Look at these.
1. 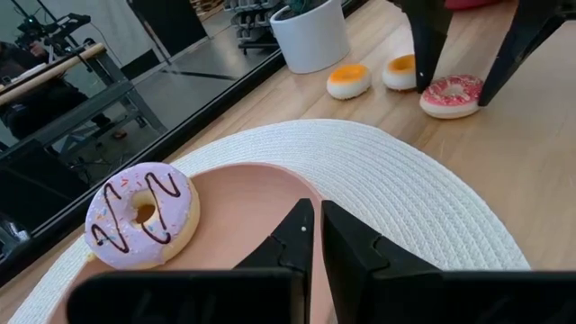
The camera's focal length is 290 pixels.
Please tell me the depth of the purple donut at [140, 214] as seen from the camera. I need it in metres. Approximately 0.225 meters.
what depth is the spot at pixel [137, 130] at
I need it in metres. Approximately 2.527 meters.
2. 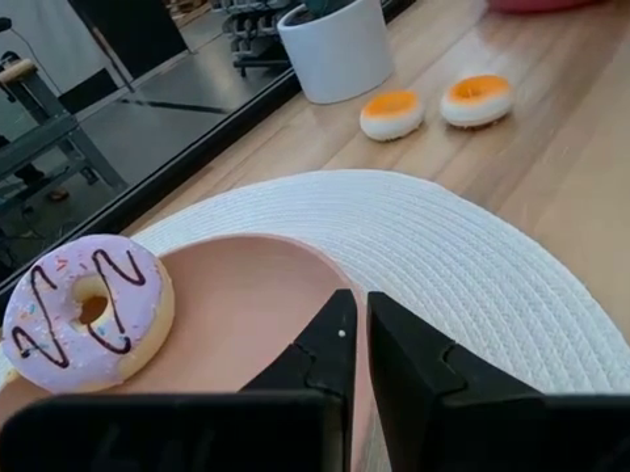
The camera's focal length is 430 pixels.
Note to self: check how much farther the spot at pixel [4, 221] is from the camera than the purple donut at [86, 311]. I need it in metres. Depth difference is 2.006 meters.
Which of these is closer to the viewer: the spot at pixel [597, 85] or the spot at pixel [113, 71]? It's the spot at pixel [597, 85].
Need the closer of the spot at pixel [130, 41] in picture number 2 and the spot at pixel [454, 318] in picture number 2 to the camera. the spot at pixel [454, 318] in picture number 2
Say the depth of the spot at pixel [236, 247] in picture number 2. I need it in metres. Looks like 0.243 meters.
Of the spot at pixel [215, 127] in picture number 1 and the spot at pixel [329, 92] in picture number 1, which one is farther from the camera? I'd go with the spot at pixel [215, 127] in picture number 1.
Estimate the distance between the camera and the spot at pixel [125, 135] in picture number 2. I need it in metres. 3.176 meters from the camera.
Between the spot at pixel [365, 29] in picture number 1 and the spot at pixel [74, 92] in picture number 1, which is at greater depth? That's the spot at pixel [74, 92] in picture number 1.
